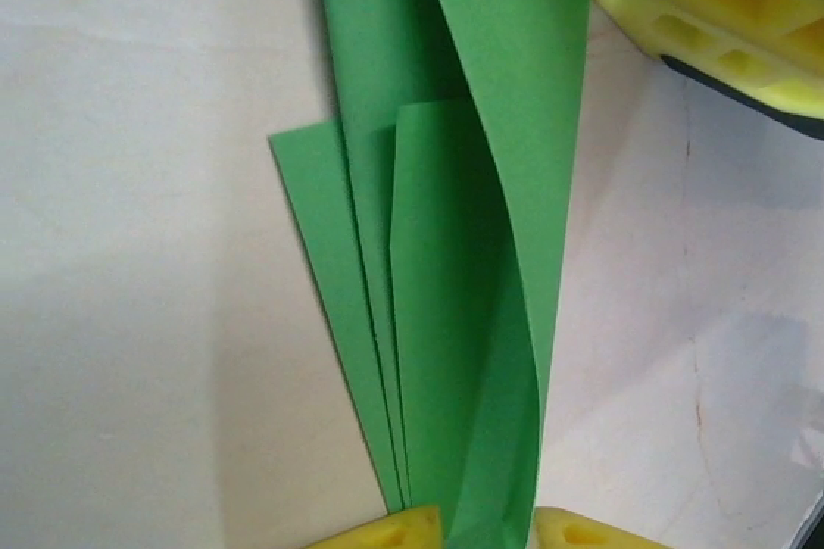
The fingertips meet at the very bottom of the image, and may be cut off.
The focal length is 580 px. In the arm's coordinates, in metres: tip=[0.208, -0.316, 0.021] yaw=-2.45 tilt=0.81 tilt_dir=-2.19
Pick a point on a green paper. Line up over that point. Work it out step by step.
Green paper: pixel (471, 264)
Where the gripper would land: (471, 531)
Gap right in the picture ≈ 0.002 m
Gap up in the picture ≈ 0.044 m
Picture right, in the arm's axes = (cos(yaw), sin(yaw)) = (cos(-2.45), sin(-2.45)) = (-0.770, -0.638)
Picture up, in the arm's axes = (-sin(yaw), cos(yaw)) = (0.638, -0.770)
Move = gap right × picture right + gap up × picture up = 0.002 × (-0.770, -0.638) + 0.044 × (0.638, -0.770) = (0.027, -0.035) m
Goal = tip + move = (0.208, -0.316) + (0.027, -0.035) = (0.235, -0.351) m
Length of the move = √(0.027² + (-0.035)²) = 0.044 m
Already lined up (within 0.02 m)? 0.044 ≥ 0.02, so no
